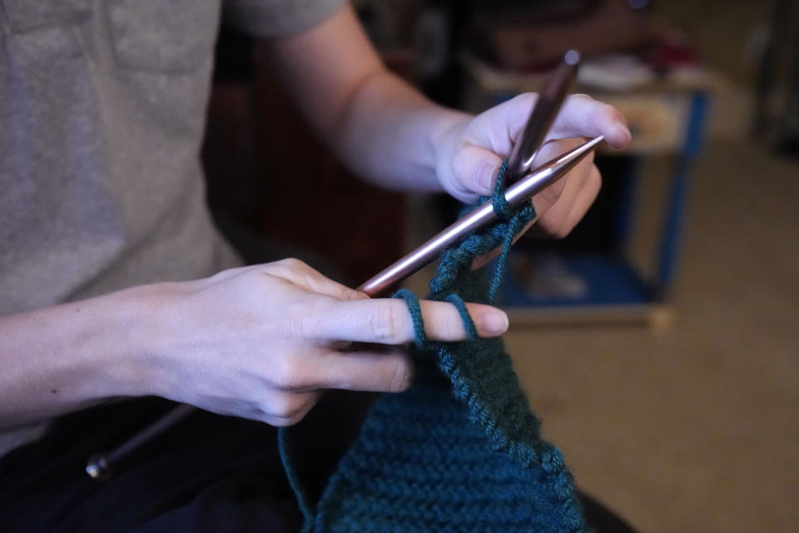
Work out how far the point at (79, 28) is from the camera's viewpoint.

22.7 inches from the camera.

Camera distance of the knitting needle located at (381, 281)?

21.0 inches.

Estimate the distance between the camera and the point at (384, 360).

Around 20.1 inches.

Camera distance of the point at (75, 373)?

I'd say 20.8 inches.

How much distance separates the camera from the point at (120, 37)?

Estimated at 23.7 inches.

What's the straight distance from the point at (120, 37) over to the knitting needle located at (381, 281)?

About 8.0 inches apart.

